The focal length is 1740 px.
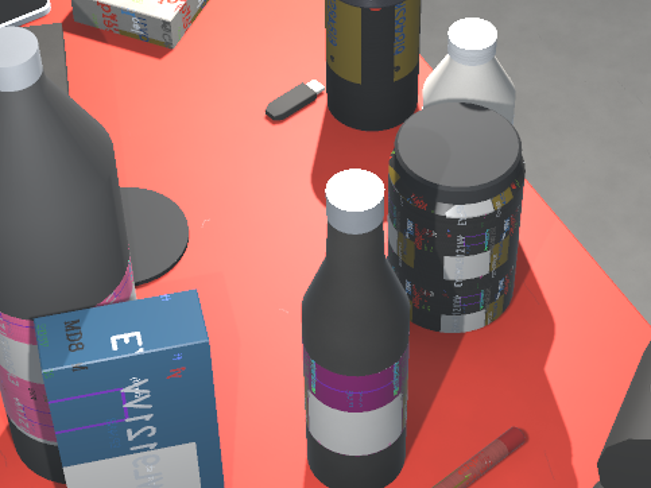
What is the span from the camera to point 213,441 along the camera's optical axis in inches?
37.58

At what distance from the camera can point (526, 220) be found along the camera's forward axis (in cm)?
118.9

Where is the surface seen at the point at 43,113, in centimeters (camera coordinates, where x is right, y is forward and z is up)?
(-14.0, 86.3, 6.4)

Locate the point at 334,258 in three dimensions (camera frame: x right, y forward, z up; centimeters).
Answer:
(0.5, 91.2, -0.7)

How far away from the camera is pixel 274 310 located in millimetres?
1138

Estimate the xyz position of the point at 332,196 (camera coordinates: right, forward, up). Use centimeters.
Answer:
(0.3, 88.7, 2.4)

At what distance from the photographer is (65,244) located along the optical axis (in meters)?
0.90

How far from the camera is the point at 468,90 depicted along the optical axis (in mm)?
1085

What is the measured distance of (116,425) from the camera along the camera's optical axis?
3.033ft

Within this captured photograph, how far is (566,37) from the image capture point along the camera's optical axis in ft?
7.64

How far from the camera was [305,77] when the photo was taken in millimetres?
1288

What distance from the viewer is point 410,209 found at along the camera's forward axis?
104.8cm
